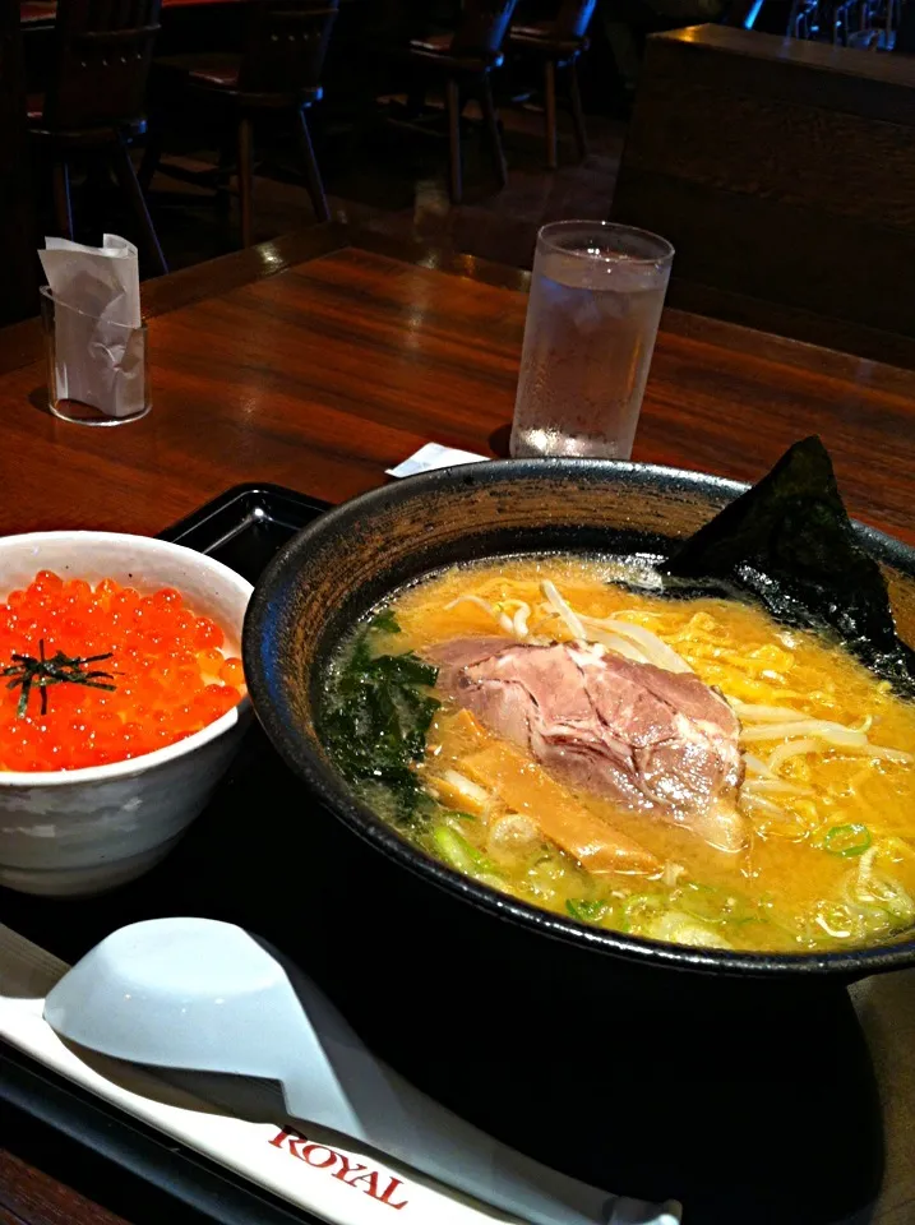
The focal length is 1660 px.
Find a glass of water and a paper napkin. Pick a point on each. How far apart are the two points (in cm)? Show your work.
Glass of water: at (590, 338), depth ≈ 92.0 cm
Paper napkin: at (97, 323), depth ≈ 93.6 cm
Gap across the image ≈ 27.6 cm
Depth gap = 93.6 - 92.0 = 1.6 cm
Distance = √(gap across the image² + depth gap²) = √(27.6² + 1.6²) = 27.6 cm
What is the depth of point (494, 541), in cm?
80.2
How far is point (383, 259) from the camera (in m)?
1.199
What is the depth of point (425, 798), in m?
0.684
